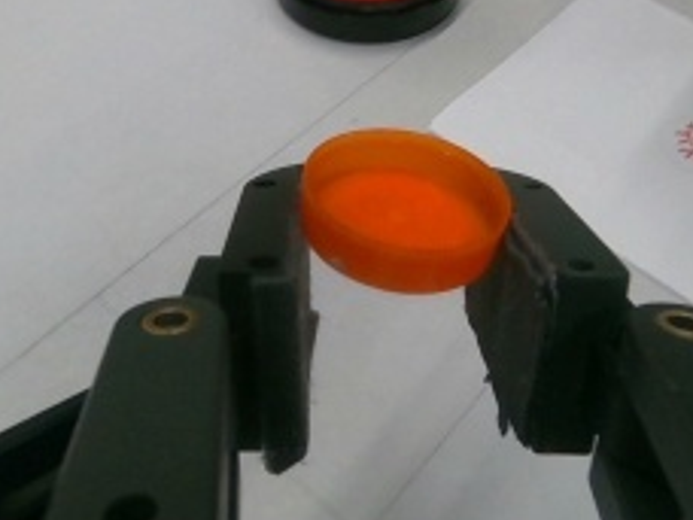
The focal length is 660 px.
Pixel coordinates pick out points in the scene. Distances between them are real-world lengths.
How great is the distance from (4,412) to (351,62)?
0.488 feet

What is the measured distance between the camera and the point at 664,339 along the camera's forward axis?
7.1cm

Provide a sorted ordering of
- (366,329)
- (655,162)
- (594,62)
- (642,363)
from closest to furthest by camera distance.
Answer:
(642,363) < (366,329) < (655,162) < (594,62)

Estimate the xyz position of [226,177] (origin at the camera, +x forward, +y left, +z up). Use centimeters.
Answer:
(19.4, 3.5, 2.4)

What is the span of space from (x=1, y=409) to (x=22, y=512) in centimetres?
10.4

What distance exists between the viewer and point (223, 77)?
219 millimetres

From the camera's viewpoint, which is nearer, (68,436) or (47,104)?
(68,436)

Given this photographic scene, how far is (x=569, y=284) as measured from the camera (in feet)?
0.247

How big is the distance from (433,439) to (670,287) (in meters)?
0.077

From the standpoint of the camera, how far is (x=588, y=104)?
0.693 ft

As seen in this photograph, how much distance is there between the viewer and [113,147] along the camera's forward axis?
20.1cm

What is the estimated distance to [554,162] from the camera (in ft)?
0.648

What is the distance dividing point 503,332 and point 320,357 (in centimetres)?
7.8

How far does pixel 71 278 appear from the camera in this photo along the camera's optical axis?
173 mm

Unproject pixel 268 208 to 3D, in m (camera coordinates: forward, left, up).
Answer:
(0.092, 0.011, 0.007)

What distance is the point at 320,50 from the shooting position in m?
0.227

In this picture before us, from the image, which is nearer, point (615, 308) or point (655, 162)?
point (615, 308)
